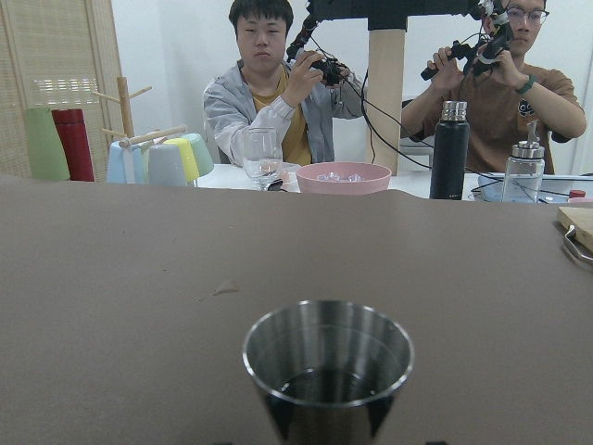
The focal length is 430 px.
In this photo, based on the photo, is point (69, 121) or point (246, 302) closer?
point (246, 302)

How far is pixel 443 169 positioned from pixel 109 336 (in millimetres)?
793

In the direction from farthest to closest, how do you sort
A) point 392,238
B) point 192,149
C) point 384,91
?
point 384,91 → point 192,149 → point 392,238

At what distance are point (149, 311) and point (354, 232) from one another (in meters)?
0.27

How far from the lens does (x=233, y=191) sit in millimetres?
724

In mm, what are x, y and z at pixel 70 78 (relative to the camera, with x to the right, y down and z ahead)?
(-926, -600, 1760)

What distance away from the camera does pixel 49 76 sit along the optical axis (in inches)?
65.67

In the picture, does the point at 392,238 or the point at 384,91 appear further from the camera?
the point at 384,91

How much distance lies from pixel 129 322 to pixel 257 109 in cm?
132.1

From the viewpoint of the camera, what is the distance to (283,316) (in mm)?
141

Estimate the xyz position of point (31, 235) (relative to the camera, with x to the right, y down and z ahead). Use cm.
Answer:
(-33.4, 1.4, 54.0)

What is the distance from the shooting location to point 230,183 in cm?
121.1

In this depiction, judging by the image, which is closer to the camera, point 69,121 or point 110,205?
point 110,205

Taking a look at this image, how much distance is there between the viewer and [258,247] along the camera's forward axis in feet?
1.61

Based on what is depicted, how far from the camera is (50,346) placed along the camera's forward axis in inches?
12.55

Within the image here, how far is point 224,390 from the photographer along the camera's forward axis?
27.2cm

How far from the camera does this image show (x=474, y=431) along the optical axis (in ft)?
0.78

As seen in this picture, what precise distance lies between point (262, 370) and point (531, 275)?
36.2cm

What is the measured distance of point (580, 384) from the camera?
0.886 feet

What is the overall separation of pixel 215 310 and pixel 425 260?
8.78 inches

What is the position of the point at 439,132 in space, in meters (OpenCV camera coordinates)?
(0.307, -0.200, 0.928)

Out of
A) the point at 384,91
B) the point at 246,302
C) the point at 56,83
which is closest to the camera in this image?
the point at 246,302

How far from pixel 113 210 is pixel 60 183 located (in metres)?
0.25
